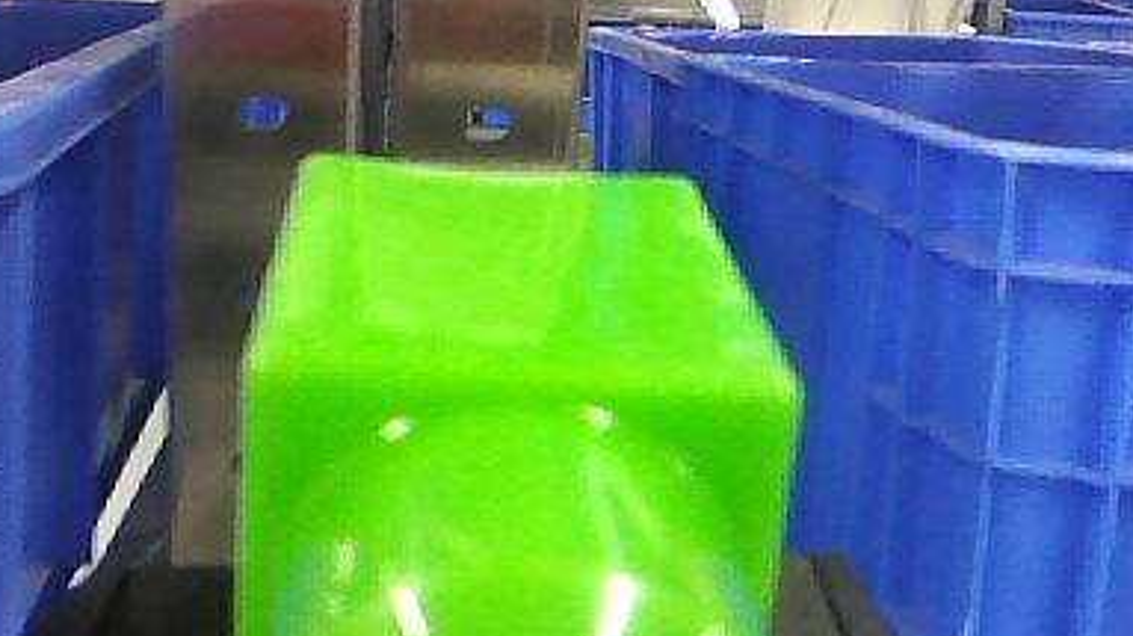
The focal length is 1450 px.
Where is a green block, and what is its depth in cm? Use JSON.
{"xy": [495, 335], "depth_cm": 8.7}
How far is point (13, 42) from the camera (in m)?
0.674
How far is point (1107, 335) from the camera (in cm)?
34.7
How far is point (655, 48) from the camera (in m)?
0.703
